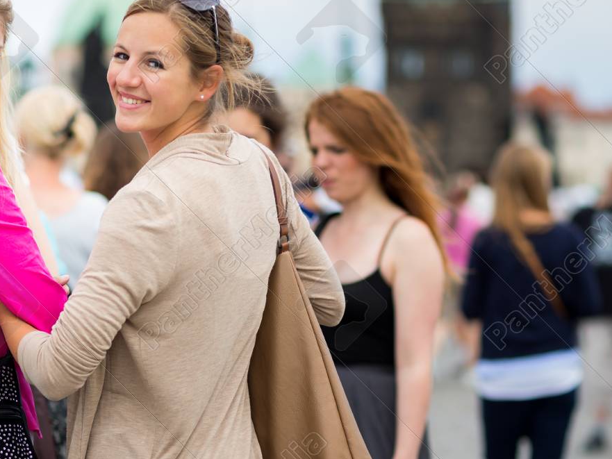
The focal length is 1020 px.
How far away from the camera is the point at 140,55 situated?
1944 mm

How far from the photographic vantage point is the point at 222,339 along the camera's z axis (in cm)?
192

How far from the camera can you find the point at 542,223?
16.1ft

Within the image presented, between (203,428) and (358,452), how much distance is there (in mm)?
385

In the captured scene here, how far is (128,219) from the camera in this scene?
1.77 meters

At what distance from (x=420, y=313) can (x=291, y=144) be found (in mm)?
3137

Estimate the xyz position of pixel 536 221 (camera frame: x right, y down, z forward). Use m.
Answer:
(1.10, -0.04, 4.91)

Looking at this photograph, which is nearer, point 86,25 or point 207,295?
point 207,295

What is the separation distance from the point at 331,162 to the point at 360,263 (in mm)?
348

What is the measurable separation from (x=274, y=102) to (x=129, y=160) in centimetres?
71

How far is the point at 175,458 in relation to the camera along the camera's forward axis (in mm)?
1896

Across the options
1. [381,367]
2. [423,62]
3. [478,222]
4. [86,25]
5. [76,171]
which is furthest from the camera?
[86,25]

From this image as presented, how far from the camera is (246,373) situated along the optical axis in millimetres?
2062

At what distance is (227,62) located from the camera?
2.05 metres

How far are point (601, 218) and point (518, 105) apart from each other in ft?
225

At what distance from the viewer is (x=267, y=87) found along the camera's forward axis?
2.45m

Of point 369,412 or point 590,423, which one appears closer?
point 369,412

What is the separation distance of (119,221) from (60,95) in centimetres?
242

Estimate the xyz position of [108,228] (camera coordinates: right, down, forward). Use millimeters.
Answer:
(-349, -2, 1777)

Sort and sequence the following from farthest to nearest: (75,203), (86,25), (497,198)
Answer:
(86,25) > (497,198) > (75,203)

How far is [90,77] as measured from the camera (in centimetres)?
4788

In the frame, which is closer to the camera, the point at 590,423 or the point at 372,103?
the point at 372,103

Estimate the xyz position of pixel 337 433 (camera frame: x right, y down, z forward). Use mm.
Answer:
(64, 424, 2120)
